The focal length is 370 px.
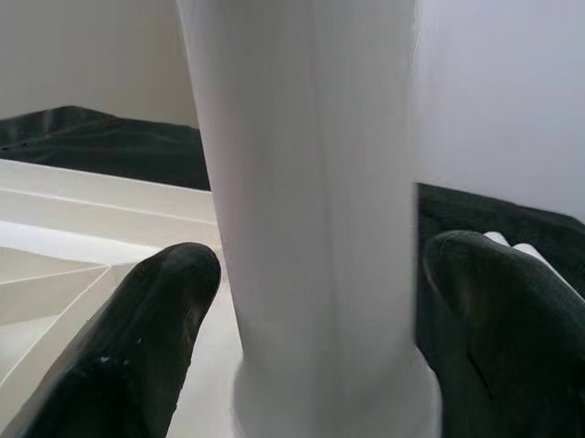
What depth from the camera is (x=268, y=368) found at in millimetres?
89

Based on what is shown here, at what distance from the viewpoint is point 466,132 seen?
1.358 ft

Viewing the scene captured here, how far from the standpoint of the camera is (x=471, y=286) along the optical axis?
0.08 meters

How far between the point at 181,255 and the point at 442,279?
61 millimetres

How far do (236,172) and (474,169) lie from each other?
1.369ft

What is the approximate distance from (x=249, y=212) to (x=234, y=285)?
24 mm

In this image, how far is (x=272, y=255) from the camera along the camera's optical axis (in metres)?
0.08

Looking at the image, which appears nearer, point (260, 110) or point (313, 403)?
point (260, 110)

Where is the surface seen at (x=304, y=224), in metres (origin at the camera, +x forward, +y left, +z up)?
(0.073, -0.002, -0.002)

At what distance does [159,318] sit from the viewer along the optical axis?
6.7 cm

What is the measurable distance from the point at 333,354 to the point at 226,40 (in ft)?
0.22

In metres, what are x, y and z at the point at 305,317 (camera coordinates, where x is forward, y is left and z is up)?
(0.078, -0.003, -0.022)

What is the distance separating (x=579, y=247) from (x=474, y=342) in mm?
448

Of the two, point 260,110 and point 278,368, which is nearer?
point 260,110

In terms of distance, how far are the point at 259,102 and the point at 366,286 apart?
0.145 ft

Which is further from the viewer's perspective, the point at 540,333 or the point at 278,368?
the point at 278,368

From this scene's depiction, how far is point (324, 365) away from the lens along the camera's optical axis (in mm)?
84

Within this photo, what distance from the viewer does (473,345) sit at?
0.247ft

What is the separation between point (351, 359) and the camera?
0.08m

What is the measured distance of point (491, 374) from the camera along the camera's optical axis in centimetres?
7.0

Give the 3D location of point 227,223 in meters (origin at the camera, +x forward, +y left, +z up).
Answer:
(0.084, 0.015, -0.002)
